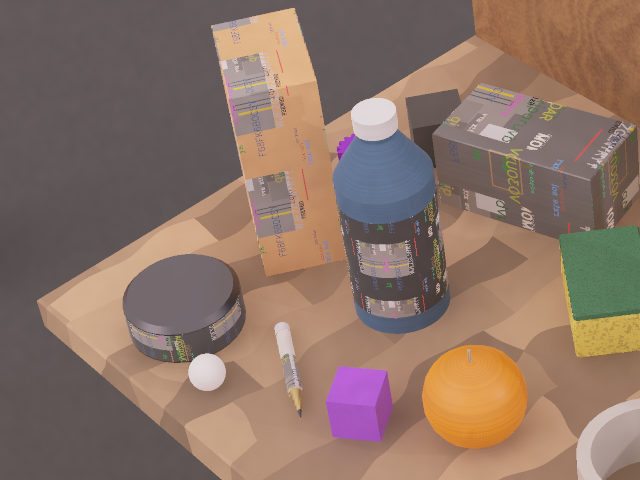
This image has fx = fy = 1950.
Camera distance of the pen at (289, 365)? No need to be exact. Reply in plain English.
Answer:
The z-distance from the camera to the pen at (289, 365) is 1.3 metres.
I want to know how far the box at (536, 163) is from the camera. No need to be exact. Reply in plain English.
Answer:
Seen from the camera, the box at (536, 163) lies at a depth of 1.4 metres.
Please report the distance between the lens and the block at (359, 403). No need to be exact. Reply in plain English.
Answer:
The camera depth at the block at (359, 403) is 1.3 metres.
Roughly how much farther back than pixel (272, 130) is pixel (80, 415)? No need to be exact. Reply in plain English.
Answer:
Relative to the camera, pixel (80, 415) is deeper than pixel (272, 130) by 1.1 metres.
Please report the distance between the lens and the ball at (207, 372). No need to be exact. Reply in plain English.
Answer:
The camera depth at the ball at (207, 372) is 1.3 metres.
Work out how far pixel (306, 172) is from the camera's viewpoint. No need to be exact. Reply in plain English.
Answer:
Looking through the camera, pixel (306, 172) is about 1.4 metres away.
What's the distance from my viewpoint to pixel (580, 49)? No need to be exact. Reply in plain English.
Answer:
Seen from the camera, pixel (580, 49) lies at a depth of 1.5 metres.
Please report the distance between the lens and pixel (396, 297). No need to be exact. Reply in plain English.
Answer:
The estimated depth of pixel (396, 297) from the camera is 1.3 metres.
